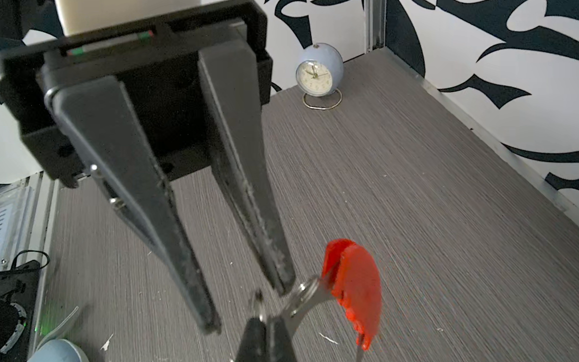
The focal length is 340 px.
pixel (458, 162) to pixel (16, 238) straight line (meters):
0.755
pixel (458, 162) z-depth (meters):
0.518
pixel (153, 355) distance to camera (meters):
0.440
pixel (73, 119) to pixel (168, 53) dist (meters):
0.037
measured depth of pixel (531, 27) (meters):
0.425
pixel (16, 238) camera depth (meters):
0.588
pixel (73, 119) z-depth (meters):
0.098
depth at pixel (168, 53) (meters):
0.114
